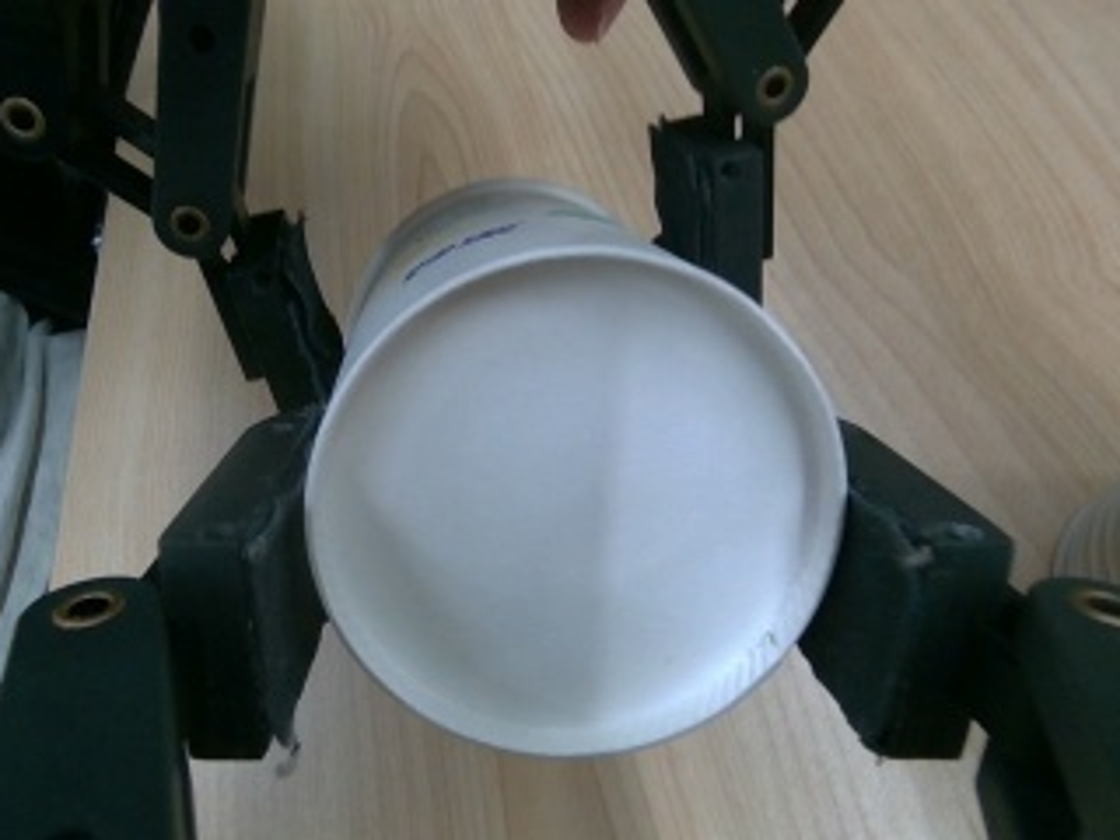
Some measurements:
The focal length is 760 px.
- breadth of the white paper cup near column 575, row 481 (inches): 2.0
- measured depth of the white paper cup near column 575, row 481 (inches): 2.9
